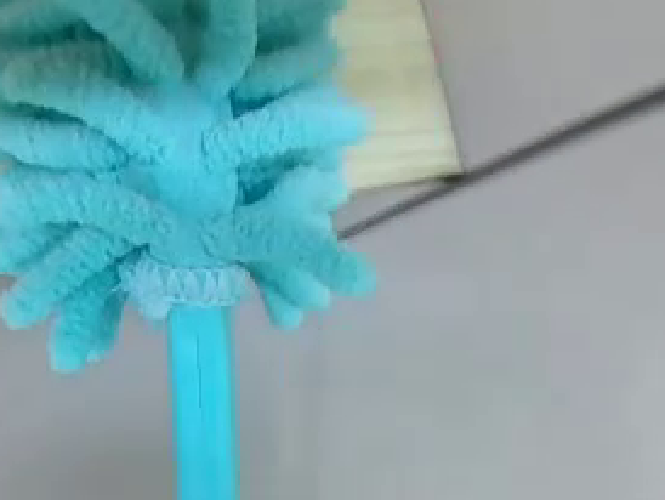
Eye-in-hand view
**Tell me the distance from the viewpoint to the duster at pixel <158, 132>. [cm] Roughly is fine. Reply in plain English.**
Depth: 12 cm.

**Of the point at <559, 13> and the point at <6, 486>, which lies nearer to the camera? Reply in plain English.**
Going with the point at <6, 486>.

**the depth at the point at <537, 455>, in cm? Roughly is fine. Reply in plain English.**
Roughly 41 cm.

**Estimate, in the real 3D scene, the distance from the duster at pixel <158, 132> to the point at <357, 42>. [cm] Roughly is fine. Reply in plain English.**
Approximately 12 cm.

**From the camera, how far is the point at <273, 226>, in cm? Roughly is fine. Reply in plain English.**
The camera is 12 cm from the point at <273, 226>.

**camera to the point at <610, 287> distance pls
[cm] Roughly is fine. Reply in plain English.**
About 43 cm.

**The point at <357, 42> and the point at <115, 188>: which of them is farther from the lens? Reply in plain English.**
The point at <357, 42> is the more distant one.

